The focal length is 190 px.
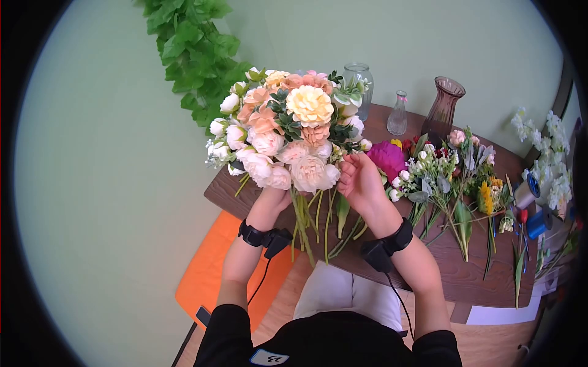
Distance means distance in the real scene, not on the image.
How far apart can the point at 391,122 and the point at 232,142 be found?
0.499 meters

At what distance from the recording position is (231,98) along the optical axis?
0.737 feet

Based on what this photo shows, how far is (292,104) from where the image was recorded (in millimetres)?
163

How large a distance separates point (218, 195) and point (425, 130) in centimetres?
69.8

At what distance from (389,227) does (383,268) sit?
80 mm

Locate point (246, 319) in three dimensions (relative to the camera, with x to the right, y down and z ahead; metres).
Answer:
(-0.101, 0.262, 0.258)

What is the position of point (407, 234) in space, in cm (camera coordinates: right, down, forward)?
(16.3, 9.2, 25.0)

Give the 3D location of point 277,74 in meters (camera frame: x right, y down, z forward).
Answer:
(-0.035, -0.144, 0.240)

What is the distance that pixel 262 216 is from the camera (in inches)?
12.13

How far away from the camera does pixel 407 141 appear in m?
0.487

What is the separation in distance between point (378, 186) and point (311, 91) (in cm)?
17.4

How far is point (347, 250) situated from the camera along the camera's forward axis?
1.279 ft

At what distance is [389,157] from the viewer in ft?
1.359

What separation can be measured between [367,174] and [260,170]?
0.536 feet

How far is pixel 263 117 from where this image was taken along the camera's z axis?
18.7 centimetres

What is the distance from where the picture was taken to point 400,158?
41.5 cm

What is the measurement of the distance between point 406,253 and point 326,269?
1.174 feet

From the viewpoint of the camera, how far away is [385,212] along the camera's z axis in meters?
0.256
